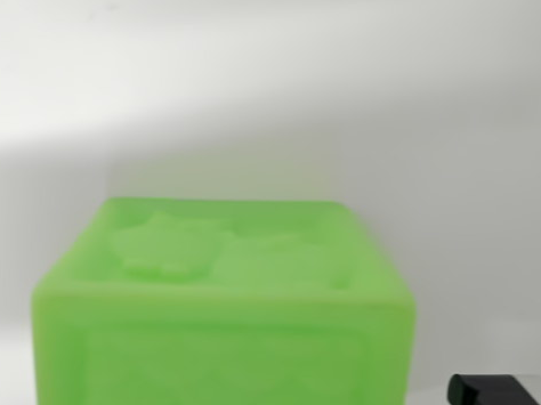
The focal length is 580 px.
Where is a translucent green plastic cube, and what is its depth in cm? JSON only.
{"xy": [224, 341], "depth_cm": 8.2}
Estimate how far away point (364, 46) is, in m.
0.120
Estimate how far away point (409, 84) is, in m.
0.123
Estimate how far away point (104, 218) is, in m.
0.115
